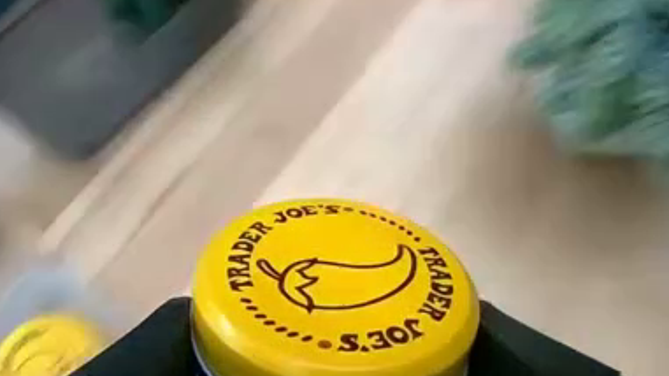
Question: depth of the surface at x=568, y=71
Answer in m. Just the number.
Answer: 0.300

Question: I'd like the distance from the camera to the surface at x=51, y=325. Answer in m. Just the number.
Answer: 0.213

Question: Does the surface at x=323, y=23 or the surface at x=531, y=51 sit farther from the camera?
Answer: surface at x=323, y=23

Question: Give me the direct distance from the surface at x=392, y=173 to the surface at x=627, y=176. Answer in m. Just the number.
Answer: 0.148

